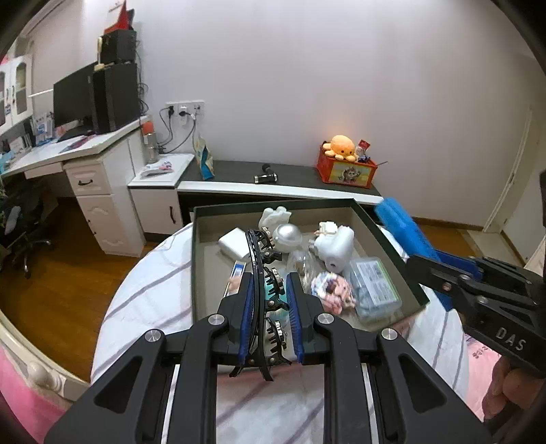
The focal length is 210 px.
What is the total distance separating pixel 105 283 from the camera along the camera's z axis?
3.041 feet

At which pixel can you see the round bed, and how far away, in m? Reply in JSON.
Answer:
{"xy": [143, 294], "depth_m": 0.236}

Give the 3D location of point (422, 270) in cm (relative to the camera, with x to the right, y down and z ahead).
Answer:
(10.1, 3.0, 10.7)

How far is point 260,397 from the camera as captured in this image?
0.163 meters

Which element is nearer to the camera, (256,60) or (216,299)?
(216,299)

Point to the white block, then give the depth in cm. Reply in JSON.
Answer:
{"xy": [234, 244], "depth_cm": 29.2}

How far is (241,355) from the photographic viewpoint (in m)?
0.067

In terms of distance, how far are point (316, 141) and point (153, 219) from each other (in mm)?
1097

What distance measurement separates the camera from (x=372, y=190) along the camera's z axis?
1.177 m

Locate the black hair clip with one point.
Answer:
(263, 270)

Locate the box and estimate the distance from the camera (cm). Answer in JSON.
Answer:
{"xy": [383, 241], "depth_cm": 29.0}

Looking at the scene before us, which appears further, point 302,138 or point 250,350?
point 302,138

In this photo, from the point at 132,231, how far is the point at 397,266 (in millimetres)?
1239

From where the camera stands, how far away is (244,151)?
1250 millimetres

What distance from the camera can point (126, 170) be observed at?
0.905 m

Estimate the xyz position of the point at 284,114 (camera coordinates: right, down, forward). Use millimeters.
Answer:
(98, -644, 1110)

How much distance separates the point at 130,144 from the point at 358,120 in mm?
1353

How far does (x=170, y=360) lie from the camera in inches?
2.55

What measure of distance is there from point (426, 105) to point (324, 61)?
806mm

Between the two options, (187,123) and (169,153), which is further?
(169,153)

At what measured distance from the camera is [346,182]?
3.822ft
